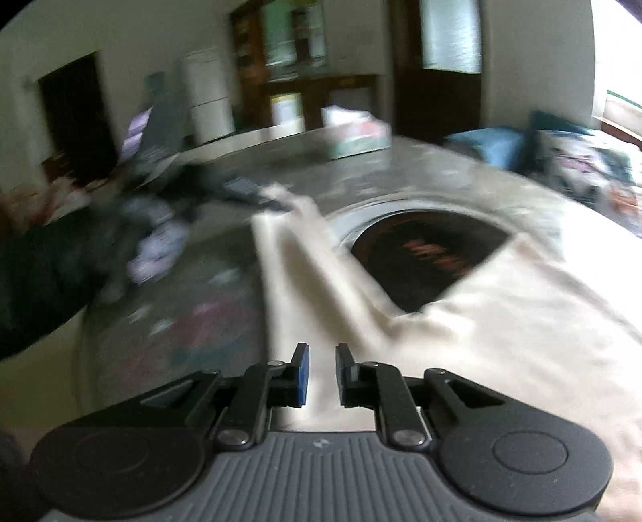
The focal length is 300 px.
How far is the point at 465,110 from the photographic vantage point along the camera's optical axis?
1.75 metres

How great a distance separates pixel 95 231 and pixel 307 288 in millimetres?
207

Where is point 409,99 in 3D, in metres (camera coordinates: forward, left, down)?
(2.106, -0.751, -1.504)

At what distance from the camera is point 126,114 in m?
3.08

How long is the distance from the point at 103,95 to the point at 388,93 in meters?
3.79

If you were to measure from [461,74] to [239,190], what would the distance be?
89.74 inches

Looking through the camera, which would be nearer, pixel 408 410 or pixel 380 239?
pixel 408 410

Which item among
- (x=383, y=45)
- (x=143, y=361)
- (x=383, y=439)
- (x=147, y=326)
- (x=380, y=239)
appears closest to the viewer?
(x=383, y=439)

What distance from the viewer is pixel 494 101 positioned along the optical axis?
4.767 feet

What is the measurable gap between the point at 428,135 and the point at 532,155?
109.3cm

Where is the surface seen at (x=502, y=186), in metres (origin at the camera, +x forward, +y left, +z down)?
(0.405, -0.297, -0.150)

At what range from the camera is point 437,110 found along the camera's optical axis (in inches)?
77.56

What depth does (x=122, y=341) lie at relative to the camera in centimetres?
22.8

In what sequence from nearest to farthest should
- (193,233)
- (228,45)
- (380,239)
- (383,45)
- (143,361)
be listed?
(143,361) → (380,239) → (193,233) → (383,45) → (228,45)

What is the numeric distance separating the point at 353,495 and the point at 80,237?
0.30m

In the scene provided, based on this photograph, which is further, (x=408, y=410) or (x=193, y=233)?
(x=193, y=233)

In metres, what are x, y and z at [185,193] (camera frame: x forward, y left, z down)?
(0.251, 0.125, -0.080)

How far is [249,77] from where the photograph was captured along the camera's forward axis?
3584 millimetres

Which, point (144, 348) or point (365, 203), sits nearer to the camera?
point (144, 348)

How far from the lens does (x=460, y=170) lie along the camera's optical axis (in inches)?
17.86

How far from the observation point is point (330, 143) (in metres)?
0.52

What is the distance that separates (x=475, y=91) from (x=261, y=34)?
3.24m

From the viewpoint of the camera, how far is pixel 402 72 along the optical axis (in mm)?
2005
